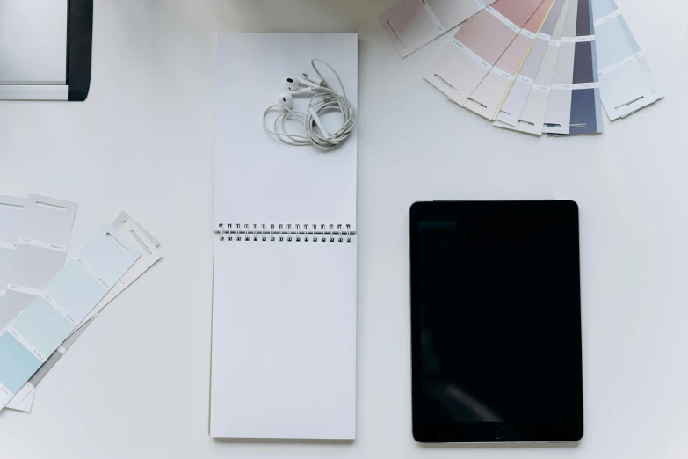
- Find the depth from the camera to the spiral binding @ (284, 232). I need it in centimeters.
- 59.4cm
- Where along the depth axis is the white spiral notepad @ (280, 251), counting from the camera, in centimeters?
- 59.4cm
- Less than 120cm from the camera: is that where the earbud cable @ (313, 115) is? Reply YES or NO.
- YES
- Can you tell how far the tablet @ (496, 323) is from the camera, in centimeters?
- 58.8cm
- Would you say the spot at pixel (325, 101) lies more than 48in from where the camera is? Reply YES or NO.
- NO
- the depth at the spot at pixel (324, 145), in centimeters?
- 58.9cm
